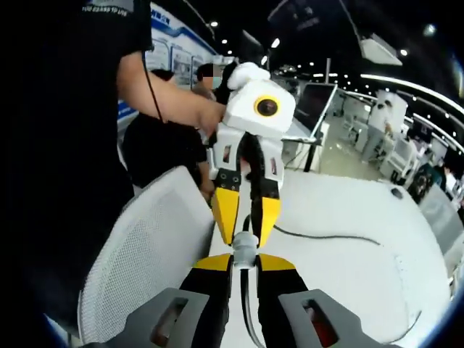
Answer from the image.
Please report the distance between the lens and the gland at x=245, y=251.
10.8 cm
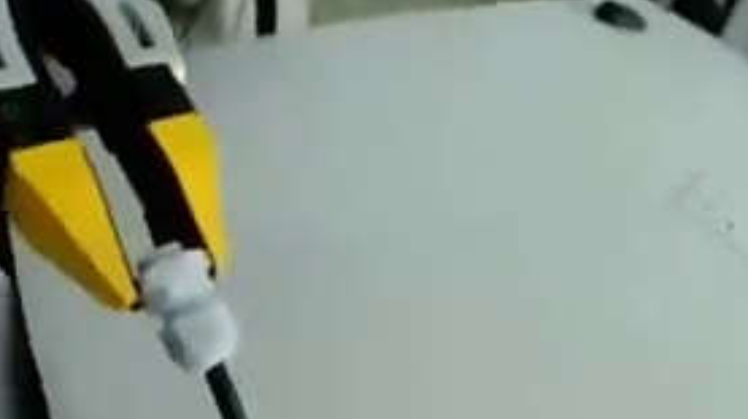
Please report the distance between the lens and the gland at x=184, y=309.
13.5 cm
